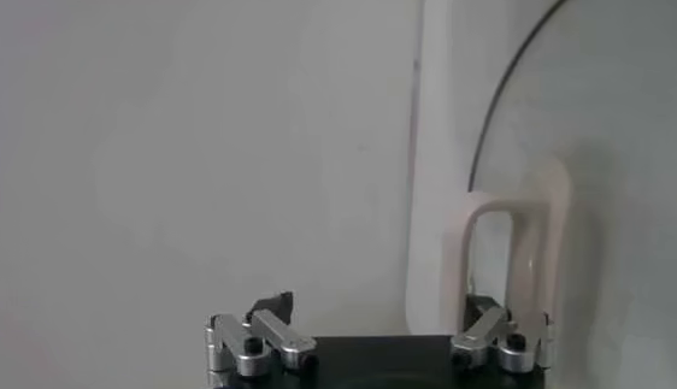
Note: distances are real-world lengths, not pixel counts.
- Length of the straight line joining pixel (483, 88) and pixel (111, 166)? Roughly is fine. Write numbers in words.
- Eighteen inches.
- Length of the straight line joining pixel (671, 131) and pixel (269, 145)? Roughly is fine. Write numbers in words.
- Seventeen inches.
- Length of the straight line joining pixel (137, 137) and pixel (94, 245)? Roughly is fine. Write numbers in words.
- Six inches.
